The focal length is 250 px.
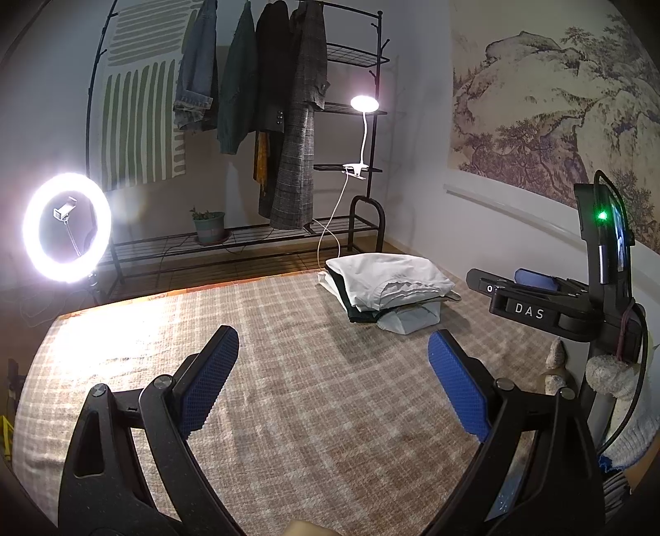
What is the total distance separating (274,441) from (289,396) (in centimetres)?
8.2

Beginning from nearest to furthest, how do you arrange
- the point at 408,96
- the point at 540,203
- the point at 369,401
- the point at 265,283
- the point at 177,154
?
the point at 369,401 < the point at 265,283 < the point at 540,203 < the point at 177,154 < the point at 408,96

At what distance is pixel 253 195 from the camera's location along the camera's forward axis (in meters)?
1.447

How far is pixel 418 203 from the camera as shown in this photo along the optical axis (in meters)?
1.478

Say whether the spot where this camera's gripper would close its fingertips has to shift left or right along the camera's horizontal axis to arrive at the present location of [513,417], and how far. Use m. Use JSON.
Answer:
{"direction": "right", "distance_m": 0.053}

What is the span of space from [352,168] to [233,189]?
0.736 m

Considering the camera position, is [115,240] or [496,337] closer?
[496,337]

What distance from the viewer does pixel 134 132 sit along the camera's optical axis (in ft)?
2.301

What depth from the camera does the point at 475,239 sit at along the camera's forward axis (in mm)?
1112

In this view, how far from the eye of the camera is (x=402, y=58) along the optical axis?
124.7 cm

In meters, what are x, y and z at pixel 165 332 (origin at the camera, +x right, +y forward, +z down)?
(-0.329, 0.411, 0.143)

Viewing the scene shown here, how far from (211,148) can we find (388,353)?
137.1 cm

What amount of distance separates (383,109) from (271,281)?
1.488 metres

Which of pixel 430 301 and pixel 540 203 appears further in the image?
pixel 540 203

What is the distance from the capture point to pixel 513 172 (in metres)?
0.828

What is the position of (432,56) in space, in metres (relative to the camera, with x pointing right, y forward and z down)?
(0.588, 1.023, -1.186)

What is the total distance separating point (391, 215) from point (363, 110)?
38.59 inches

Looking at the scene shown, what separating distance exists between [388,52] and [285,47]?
1.136m

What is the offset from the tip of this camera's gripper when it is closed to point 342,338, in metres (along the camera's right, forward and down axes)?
(0.020, 0.315, 0.106)

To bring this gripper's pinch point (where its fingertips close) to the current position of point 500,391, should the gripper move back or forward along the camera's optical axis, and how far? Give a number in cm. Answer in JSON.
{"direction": "back", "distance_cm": 6.9}

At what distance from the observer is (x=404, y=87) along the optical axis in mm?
1323

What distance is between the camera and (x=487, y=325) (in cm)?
48.4

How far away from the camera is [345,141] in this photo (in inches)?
59.91

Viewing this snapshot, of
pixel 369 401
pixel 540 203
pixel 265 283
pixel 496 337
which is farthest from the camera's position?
pixel 540 203

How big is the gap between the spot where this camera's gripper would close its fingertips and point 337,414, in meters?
0.245

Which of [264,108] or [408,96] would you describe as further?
[408,96]

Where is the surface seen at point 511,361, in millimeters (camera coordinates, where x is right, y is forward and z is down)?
(353, 374, 198)
